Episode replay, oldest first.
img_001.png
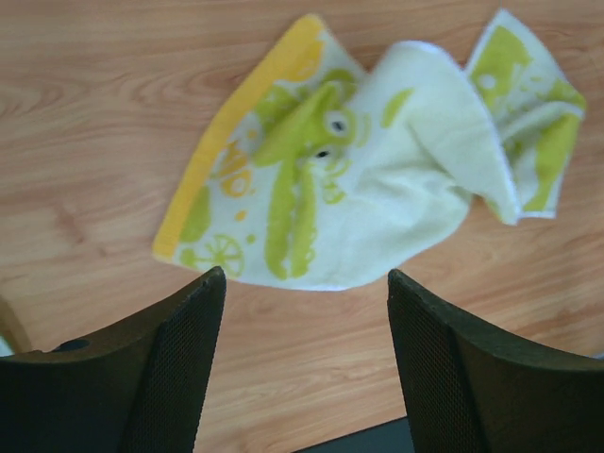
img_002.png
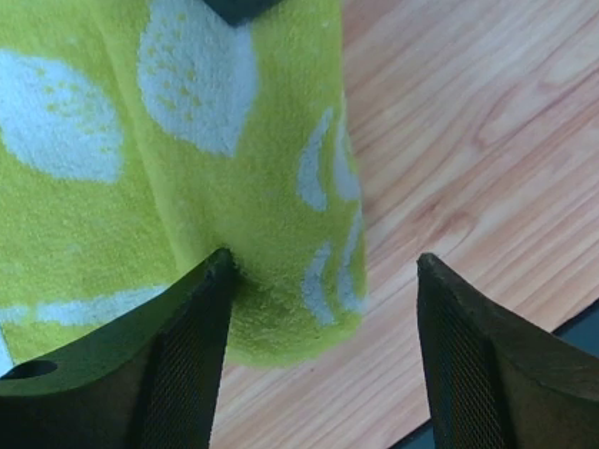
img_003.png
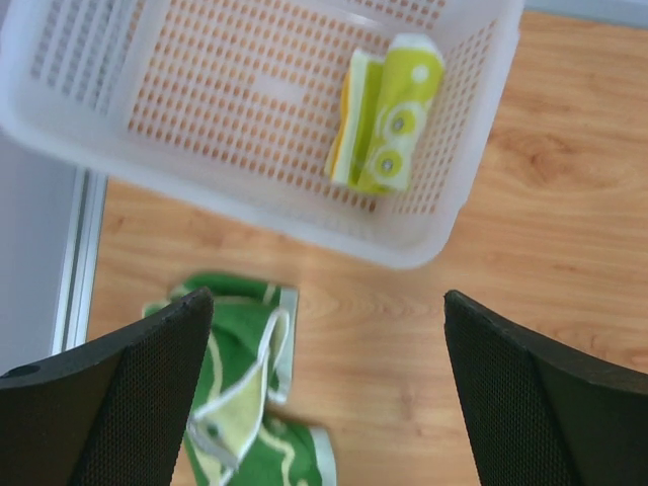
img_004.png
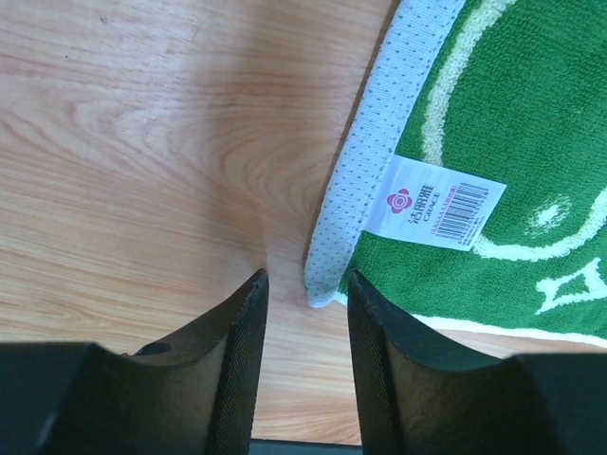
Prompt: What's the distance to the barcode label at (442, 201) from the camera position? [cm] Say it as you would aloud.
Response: fourteen centimetres

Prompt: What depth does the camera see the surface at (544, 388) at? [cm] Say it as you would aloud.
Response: three centimetres

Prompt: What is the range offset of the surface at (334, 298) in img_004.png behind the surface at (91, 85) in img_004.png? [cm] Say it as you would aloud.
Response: five centimetres

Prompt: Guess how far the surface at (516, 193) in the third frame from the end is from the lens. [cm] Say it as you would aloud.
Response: seventeen centimetres

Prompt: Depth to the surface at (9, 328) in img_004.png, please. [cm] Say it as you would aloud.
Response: fifteen centimetres

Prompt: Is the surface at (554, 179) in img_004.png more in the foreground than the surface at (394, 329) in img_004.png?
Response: no

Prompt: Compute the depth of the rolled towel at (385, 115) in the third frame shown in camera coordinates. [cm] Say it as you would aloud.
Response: thirty-five centimetres

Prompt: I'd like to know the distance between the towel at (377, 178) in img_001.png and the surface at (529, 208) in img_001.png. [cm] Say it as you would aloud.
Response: seventeen centimetres

